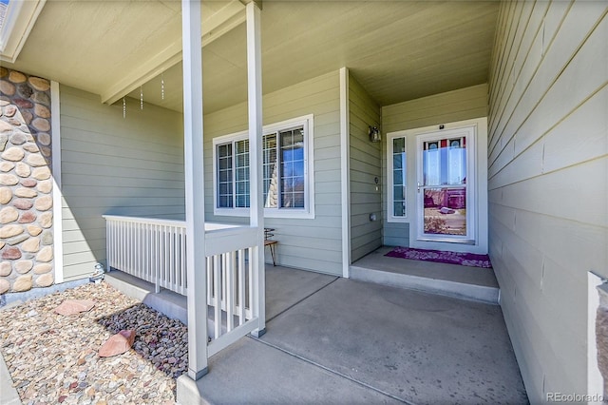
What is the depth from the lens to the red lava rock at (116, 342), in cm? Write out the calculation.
Edge pixels: (98, 354), (135, 335)
Real span across the view: about 36.3 cm
Span in pixels = sqrt((135 - 98)^2 + (354 - 335)^2) = 42 px
Focal length: about 250 px
Distance from the camera = focal length * real span / span in pixels = 250 * 36.3 / 42 = 216.1 cm
